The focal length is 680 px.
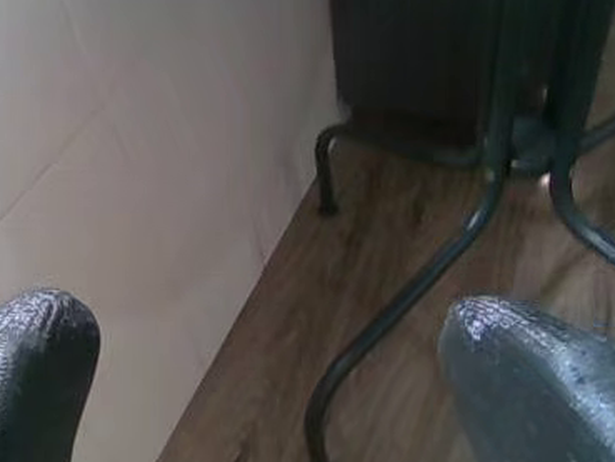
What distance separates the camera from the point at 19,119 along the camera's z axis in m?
0.496

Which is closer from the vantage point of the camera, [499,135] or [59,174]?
[59,174]

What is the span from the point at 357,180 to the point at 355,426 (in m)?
0.423

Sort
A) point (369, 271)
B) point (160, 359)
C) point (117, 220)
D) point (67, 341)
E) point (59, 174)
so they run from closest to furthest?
point (67, 341) < point (59, 174) < point (117, 220) < point (160, 359) < point (369, 271)

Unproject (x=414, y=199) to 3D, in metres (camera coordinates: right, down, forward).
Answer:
(0.159, -0.047, 1.066)

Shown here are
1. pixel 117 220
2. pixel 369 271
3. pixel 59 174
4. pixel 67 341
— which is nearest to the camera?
pixel 67 341

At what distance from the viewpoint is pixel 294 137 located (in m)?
0.994

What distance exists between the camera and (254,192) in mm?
910

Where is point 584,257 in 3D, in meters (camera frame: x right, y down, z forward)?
(0.364, 0.037, 0.950)

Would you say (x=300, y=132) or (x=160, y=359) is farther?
(x=300, y=132)

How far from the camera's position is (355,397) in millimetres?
851

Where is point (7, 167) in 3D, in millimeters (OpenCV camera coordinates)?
(-229, -48, 493)

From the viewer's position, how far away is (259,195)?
3.046 feet

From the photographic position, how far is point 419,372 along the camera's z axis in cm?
86.7

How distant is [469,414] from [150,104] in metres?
0.607

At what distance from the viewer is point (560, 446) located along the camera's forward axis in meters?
0.074

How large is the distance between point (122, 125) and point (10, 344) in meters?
0.574

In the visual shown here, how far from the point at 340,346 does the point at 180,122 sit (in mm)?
370

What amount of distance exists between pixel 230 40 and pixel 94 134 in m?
0.261

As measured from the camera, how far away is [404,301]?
72.5 cm

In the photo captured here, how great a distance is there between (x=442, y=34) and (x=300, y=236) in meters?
0.346

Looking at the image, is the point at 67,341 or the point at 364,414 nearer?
the point at 67,341

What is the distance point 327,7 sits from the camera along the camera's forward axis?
998mm
